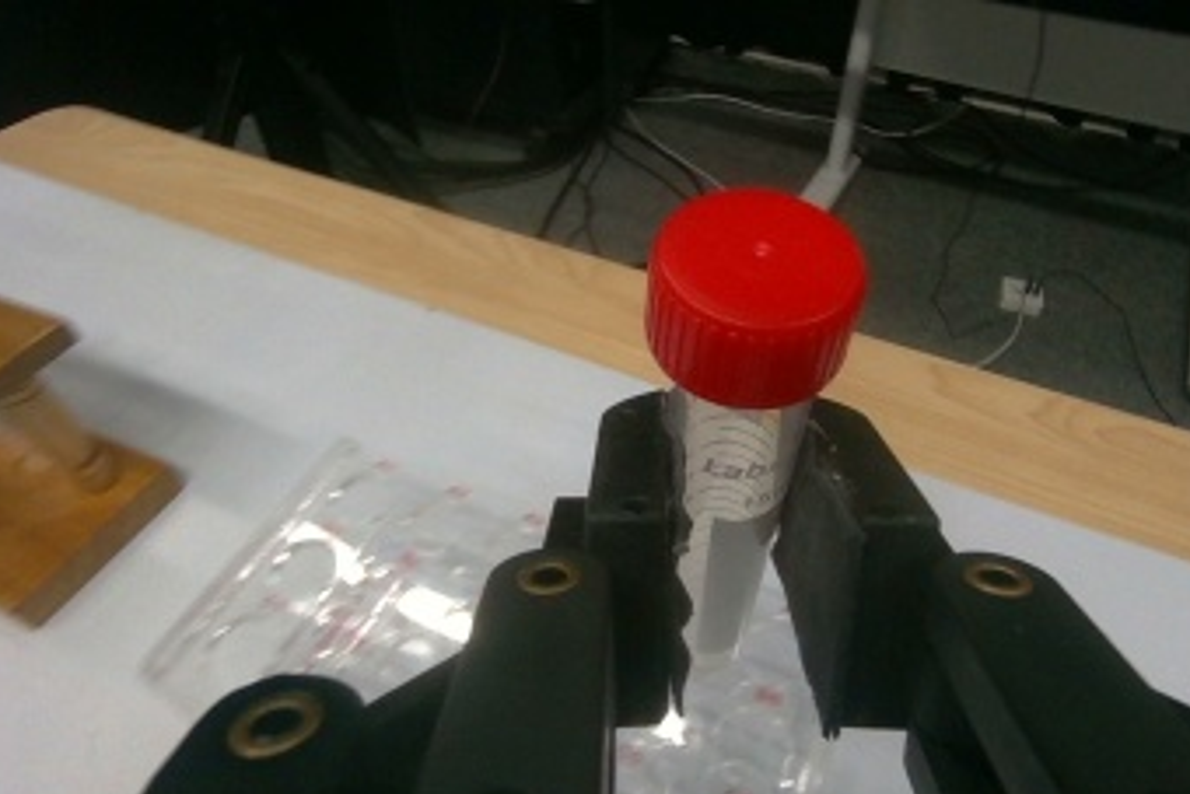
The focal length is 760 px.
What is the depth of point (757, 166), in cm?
167.3
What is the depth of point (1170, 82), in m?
1.274
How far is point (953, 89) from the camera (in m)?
1.808
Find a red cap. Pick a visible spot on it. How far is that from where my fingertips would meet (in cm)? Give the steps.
Where the fingertips would meet: at (713, 463), depth ≈ 11.2 cm
Red cap: at (754, 260), depth ≈ 6.0 cm
Ahead = object depth - fingertip depth = 6.0 - 11.2 = -5.2 cm
Right of the fingertips ≈ -0.1 cm
Down from the fingertips ≈ -1.9 cm
Straight-line distance = √(ahead² + right² + down²) = √((-5.2)² + (-0.1)² + (-1.9)²) = 5.5 cm
